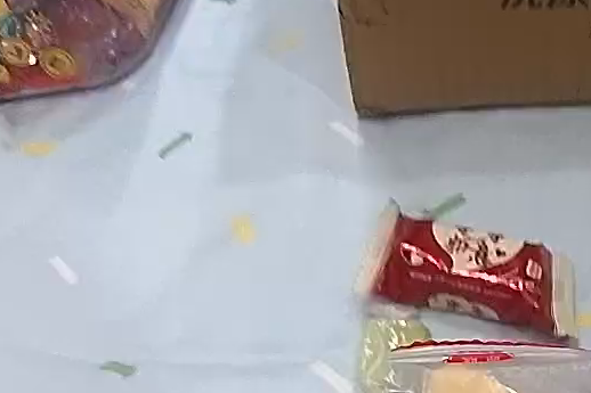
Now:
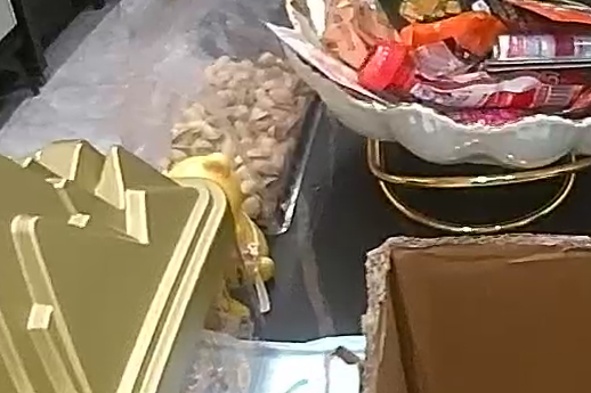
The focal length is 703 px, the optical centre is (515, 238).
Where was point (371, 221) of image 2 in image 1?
out of view
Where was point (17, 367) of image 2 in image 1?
out of view
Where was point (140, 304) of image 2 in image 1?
out of view
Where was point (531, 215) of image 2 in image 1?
out of view
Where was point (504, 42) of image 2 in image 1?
out of view
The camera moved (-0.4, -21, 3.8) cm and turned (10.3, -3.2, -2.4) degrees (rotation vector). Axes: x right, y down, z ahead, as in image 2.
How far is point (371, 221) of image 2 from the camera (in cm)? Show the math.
Match in image 1: out of view, so can't triangulate
Estimated depth ≈ 46.1 cm
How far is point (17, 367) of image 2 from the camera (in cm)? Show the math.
Match in image 1: out of view, so can't triangulate
Estimated depth ≈ 19.7 cm
